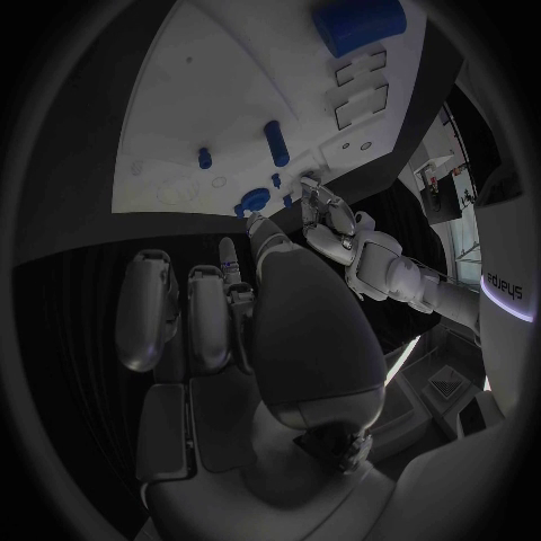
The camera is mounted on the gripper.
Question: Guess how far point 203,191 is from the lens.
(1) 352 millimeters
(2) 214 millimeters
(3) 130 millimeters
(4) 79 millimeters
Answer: (2) 214 millimeters

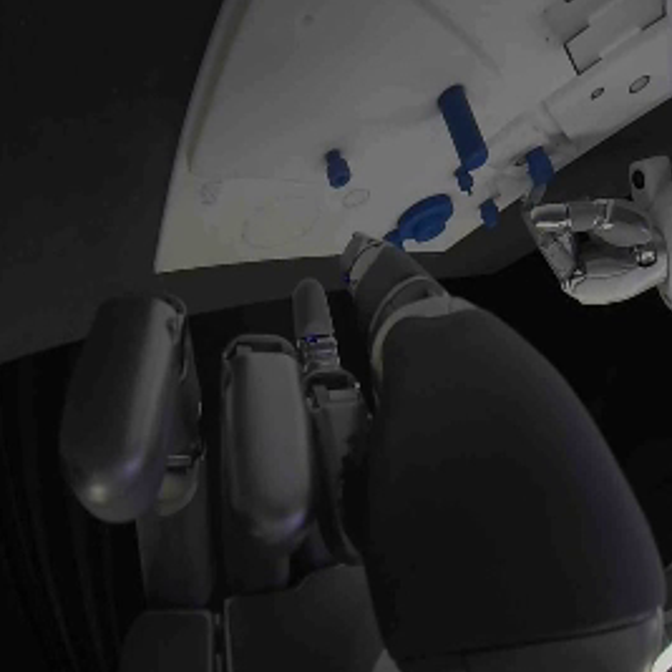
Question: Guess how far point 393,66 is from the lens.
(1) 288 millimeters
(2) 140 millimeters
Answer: (2) 140 millimeters

